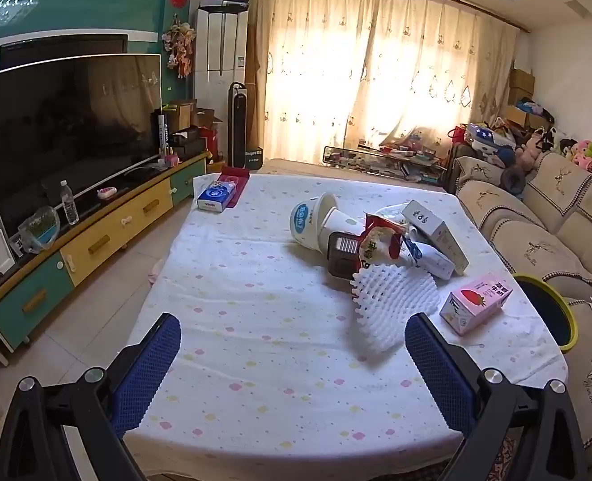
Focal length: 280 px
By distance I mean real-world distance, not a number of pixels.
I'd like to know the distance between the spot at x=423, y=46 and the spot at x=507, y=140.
129 centimetres

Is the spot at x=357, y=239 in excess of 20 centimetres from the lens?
yes

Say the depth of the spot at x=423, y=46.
212 centimetres

